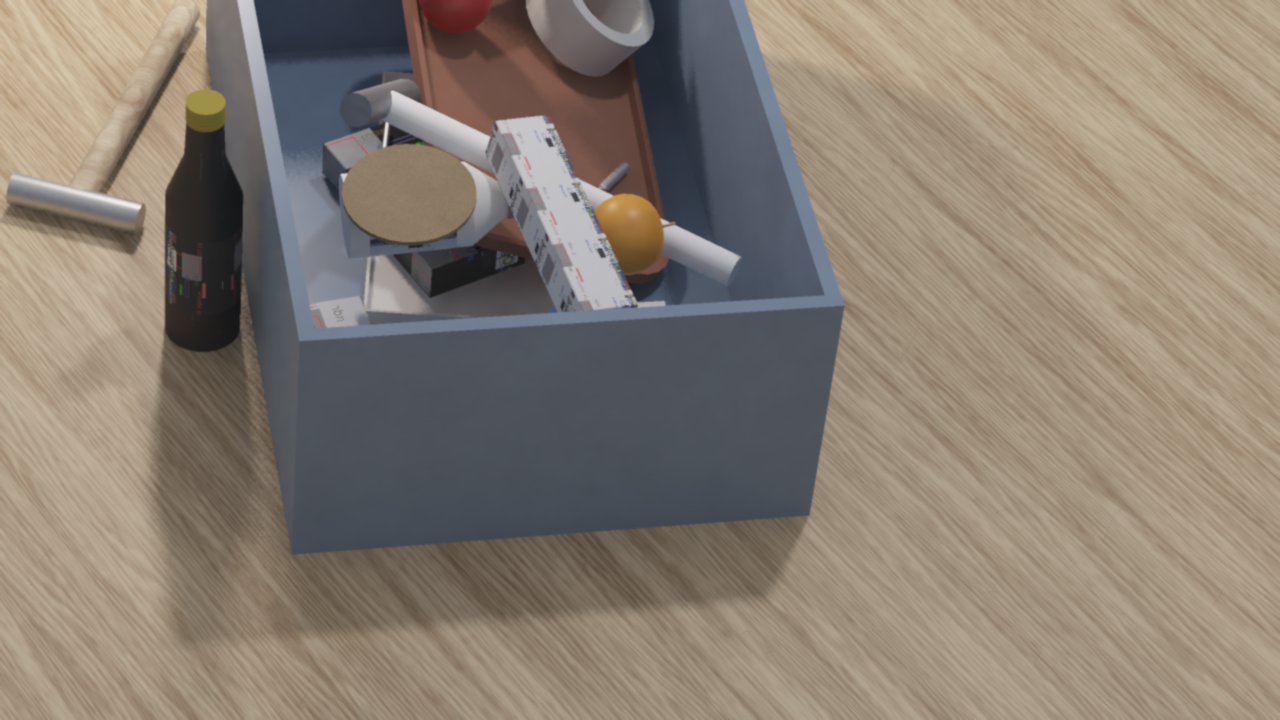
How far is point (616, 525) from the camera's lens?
116.71 inches

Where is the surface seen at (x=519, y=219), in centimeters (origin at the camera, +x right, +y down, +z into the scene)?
(-9.3, -10.8, 299.8)

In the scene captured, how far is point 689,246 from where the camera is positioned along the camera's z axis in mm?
3026

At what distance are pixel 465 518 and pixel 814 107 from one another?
61.4cm

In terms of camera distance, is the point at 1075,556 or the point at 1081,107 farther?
the point at 1081,107

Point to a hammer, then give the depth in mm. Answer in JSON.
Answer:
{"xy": [111, 141], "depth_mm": 3207}

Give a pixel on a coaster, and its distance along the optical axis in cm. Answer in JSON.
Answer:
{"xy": [409, 194], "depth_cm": 298.9}

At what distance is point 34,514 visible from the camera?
292.7 centimetres

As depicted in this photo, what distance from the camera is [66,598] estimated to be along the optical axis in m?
2.868

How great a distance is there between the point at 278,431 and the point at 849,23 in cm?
76.0

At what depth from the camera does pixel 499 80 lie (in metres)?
3.211

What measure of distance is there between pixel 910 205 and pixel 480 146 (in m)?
0.412

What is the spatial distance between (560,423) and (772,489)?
19.2 cm

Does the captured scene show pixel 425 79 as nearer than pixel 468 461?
No

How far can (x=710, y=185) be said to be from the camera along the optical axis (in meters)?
3.211

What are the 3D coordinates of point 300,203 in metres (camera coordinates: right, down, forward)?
(-0.279, -0.129, 3.204)

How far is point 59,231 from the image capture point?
3158 mm

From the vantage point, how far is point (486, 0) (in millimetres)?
3181

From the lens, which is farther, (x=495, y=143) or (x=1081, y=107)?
(x=1081, y=107)
